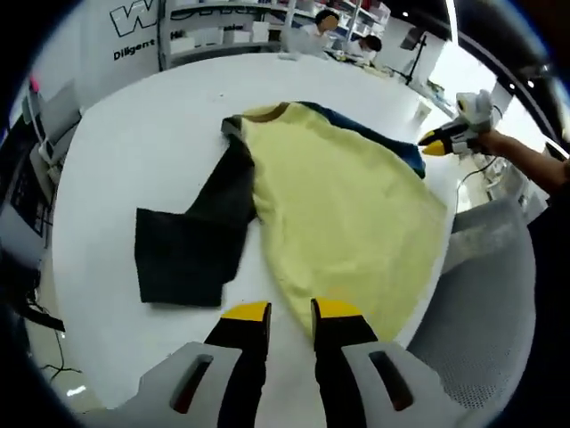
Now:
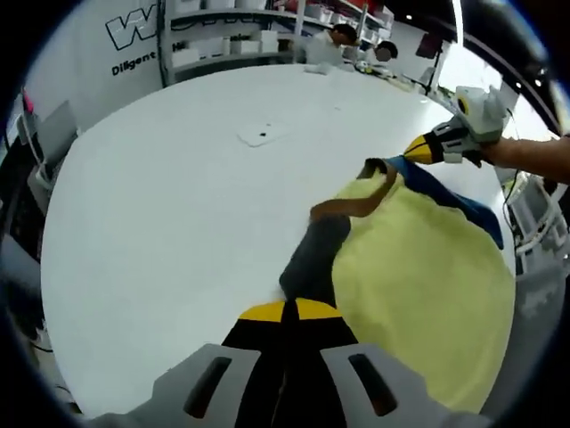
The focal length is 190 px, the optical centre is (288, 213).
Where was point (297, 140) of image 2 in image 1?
[242, 98]
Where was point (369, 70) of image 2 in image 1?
[343, 58]
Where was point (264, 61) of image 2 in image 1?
[254, 49]
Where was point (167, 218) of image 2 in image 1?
[161, 131]
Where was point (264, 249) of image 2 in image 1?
[204, 137]
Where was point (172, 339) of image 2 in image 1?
[147, 174]
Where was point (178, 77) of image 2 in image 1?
[174, 62]
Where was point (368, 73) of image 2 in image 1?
[343, 61]
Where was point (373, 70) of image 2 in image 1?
[348, 59]
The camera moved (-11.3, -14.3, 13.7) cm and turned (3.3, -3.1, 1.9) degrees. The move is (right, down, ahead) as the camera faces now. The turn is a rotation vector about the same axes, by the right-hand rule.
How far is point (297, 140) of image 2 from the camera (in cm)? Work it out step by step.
In image 1: (242, 98)
Lens distortion: too large to triangulate
Depth ≈ 28.0 cm
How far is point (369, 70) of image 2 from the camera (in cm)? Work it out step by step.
In image 1: (343, 58)
Lens distortion: too large to triangulate
Depth ≈ 95.4 cm
